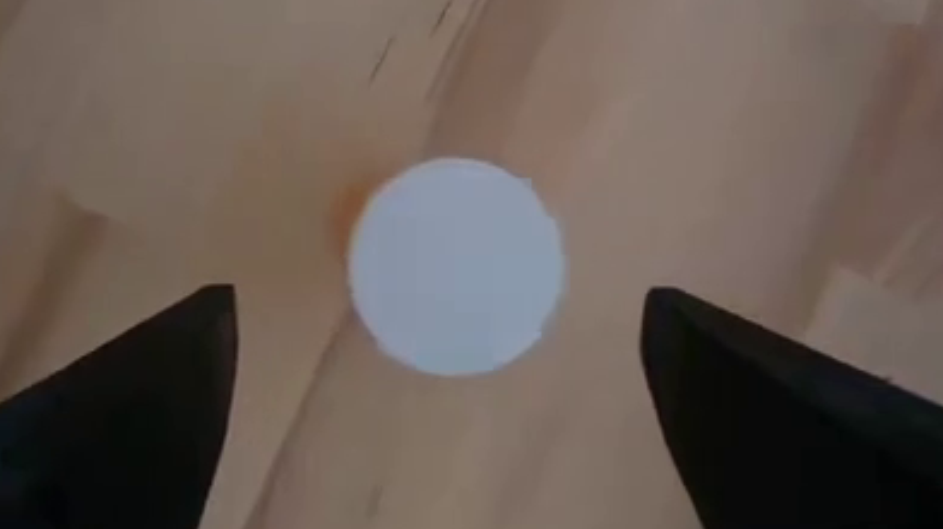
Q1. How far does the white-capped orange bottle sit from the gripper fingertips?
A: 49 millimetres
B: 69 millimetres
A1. A: 49 millimetres

